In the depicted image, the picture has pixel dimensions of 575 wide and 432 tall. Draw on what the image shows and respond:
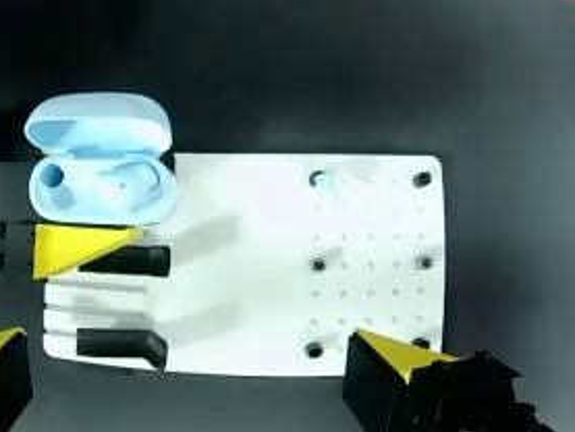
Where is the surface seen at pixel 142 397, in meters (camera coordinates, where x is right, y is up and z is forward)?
(-0.102, -0.137, 0.293)

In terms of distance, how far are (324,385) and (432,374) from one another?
9.44 inches

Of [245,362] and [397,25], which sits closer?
[245,362]

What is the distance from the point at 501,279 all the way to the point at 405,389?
0.941ft

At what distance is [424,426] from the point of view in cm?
7.4

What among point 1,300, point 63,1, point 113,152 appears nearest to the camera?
point 113,152

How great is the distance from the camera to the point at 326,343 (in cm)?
30.4

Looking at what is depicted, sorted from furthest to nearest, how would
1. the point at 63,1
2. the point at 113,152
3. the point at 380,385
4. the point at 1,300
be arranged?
the point at 63,1 > the point at 1,300 > the point at 113,152 > the point at 380,385

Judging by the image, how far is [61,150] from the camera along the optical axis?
0.429 ft

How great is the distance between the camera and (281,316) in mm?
303

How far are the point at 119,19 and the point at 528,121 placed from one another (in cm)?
37.0

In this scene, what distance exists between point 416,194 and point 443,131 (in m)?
0.061

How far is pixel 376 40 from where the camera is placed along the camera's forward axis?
34.2 cm

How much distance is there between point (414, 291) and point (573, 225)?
17.7cm

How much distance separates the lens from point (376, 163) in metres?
0.322

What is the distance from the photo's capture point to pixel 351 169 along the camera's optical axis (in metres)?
0.320

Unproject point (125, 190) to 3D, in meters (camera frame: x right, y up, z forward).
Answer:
(-0.050, 0.008, 0.131)

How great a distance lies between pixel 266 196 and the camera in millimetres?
312

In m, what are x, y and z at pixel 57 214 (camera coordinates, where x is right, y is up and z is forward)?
(-0.075, 0.000, 0.130)

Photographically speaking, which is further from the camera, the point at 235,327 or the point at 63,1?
the point at 63,1

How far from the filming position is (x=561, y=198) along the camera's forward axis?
0.341 meters

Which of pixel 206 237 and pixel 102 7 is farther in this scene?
pixel 102 7
